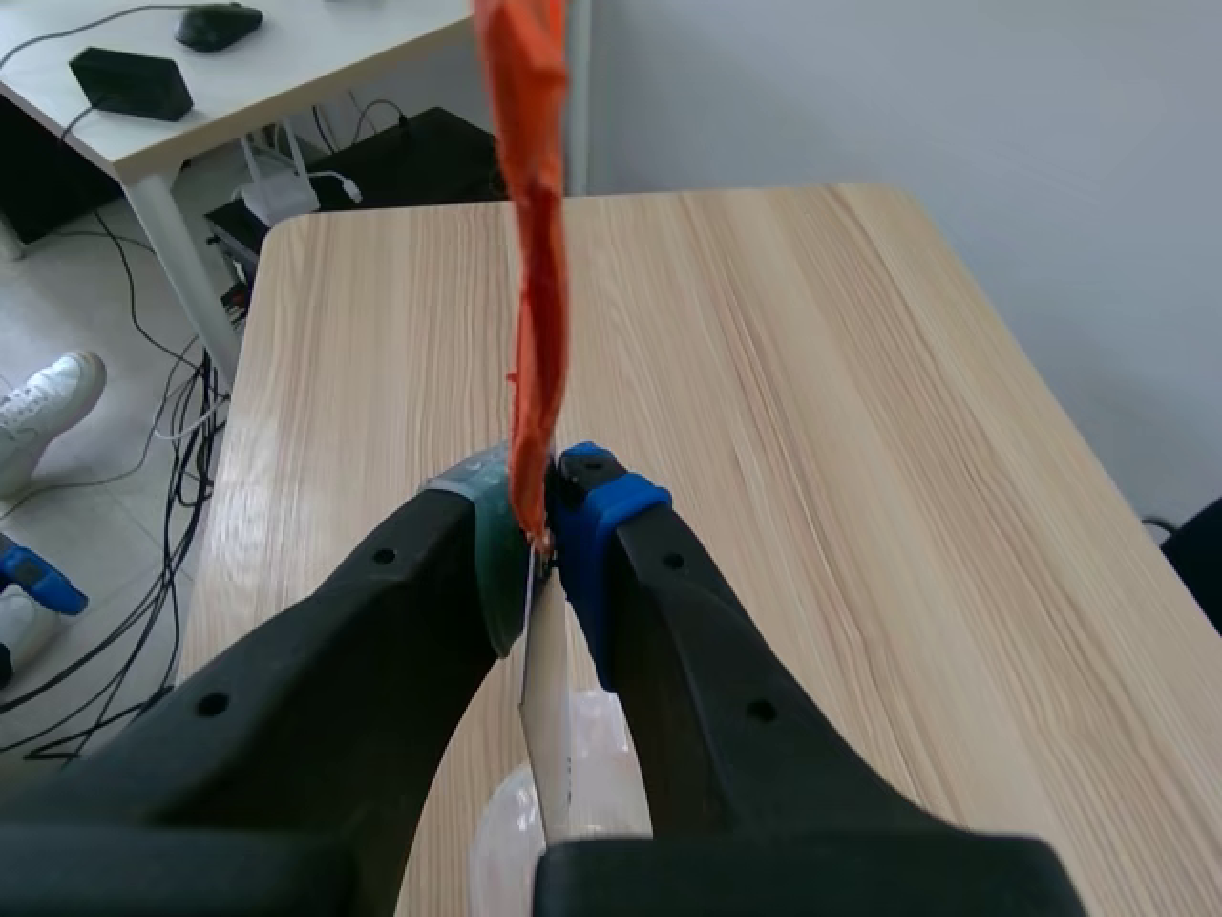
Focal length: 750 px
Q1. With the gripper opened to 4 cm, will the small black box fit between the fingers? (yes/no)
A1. no

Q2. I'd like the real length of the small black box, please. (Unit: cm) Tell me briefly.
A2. About 11.0 cm, I think.

